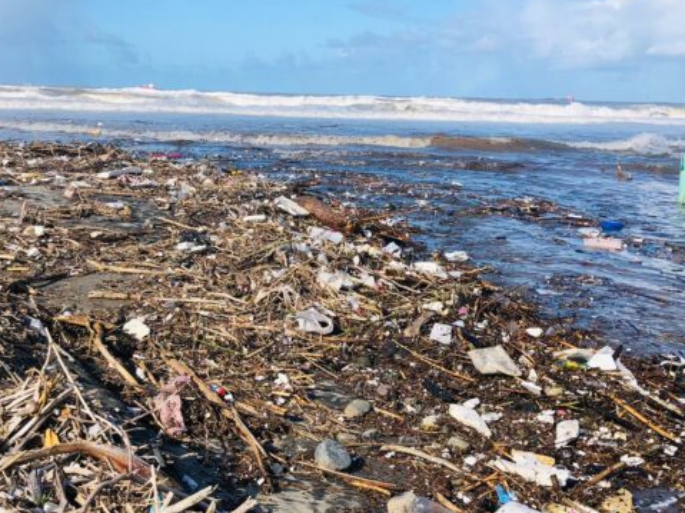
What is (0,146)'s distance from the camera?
10449 millimetres

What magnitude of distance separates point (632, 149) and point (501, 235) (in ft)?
46.7

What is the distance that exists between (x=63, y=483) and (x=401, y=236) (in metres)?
5.20

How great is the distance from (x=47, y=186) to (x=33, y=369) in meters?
4.99

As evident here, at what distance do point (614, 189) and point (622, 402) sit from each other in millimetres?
9593

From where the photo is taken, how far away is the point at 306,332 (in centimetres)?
430

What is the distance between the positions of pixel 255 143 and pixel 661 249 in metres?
12.1

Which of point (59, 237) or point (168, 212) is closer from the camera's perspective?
point (59, 237)

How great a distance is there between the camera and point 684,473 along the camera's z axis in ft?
11.0

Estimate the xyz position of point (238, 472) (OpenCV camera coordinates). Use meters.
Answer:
(-0.47, 0.97, 2.91)

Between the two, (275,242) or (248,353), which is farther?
(275,242)

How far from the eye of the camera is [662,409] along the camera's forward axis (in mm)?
3906

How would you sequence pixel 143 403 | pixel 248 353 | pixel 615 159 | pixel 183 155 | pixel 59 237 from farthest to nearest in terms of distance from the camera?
pixel 615 159
pixel 183 155
pixel 59 237
pixel 248 353
pixel 143 403

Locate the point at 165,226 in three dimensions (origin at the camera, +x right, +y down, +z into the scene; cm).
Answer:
(-172, -29, 620)

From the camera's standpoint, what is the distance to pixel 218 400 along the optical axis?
3405 millimetres

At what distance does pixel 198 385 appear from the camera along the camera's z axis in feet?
11.5

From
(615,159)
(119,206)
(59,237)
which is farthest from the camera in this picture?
(615,159)

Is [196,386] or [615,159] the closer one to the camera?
[196,386]

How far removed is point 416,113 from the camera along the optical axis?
3493cm

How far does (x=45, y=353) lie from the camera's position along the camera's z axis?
3.32m

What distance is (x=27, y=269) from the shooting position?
4.69 m

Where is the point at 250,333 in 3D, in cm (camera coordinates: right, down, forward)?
(-59, 50, 420)

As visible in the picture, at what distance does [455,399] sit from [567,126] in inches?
1200
